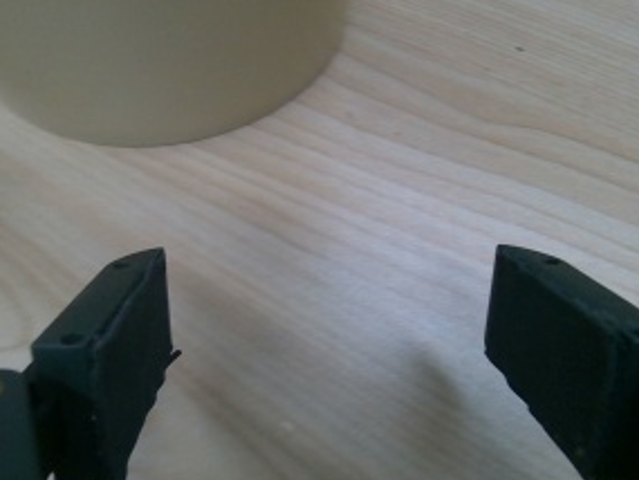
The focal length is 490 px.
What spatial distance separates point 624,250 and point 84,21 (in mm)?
147

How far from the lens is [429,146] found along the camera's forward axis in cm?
15.0

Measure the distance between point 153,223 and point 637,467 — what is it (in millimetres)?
114

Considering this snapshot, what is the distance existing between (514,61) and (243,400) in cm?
14.0

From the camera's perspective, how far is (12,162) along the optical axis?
0.450 feet

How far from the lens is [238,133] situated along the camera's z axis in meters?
0.15

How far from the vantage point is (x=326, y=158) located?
145 mm

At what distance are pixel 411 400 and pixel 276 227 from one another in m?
0.06

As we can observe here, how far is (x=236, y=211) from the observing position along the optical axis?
13.5 centimetres

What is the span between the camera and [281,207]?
0.448 feet

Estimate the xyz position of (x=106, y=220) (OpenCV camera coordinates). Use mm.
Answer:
(-59, -5, 131)

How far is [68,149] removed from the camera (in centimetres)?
14.1

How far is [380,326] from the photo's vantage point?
12.3 cm

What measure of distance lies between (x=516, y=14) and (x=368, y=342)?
134 millimetres

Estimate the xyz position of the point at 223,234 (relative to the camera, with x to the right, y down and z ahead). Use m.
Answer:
(-0.026, -0.002, 0.131)

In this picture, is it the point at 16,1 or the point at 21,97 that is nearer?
the point at 16,1

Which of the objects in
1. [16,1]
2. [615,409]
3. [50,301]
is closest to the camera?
[615,409]

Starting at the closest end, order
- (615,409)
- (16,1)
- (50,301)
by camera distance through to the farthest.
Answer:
(615,409) < (16,1) < (50,301)

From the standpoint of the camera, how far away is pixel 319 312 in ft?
0.41

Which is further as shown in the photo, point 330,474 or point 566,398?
point 330,474

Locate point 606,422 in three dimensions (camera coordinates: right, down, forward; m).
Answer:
(0.039, 0.025, 0.068)

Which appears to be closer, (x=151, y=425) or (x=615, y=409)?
(x=615, y=409)

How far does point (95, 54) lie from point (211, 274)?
6.0 cm
